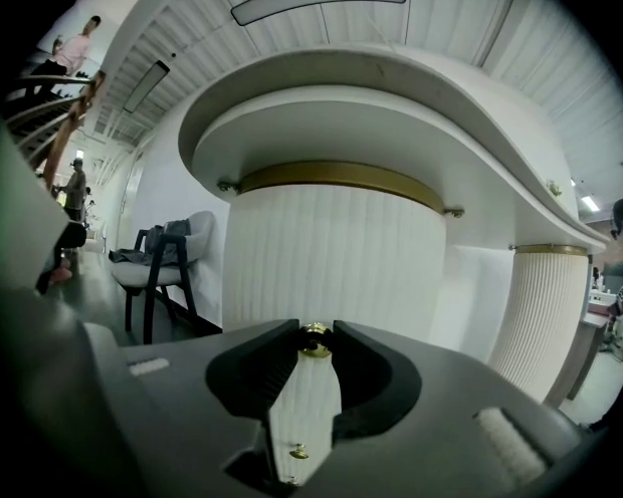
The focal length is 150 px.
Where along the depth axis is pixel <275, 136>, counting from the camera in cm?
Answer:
approx. 8.8 centimetres
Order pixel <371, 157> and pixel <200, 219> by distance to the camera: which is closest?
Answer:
pixel <371, 157>
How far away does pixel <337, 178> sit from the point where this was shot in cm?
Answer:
approx. 11.3 centimetres
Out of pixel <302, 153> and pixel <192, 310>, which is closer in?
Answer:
pixel <302, 153>
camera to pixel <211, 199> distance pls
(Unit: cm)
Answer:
approx. 83.2 centimetres
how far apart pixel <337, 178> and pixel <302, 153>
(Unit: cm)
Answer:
approx. 3.6 centimetres
